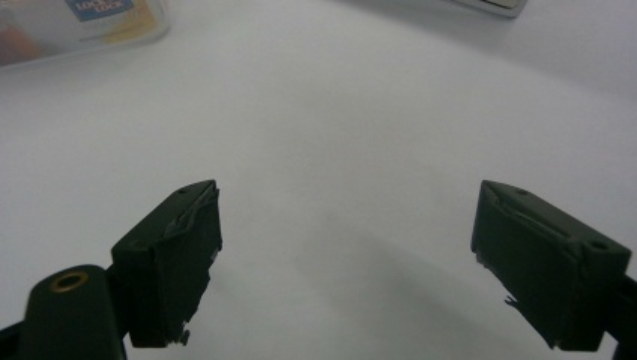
<question>Tell me the distance between the camera and the spot at column 636, row 141. I need it in millimeters. Format: JSON</question>
<answer>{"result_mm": 161}</answer>
<question>From the camera's point of view, which is nearer: the spot at column 287, row 254 or the spot at column 235, row 126? Format: JSON</question>
<answer>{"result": "spot at column 287, row 254"}</answer>
<question>Tell me the distance between the camera and the spot at column 129, row 141. I need it in millimeters. Format: JSON</question>
<answer>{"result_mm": 169}</answer>
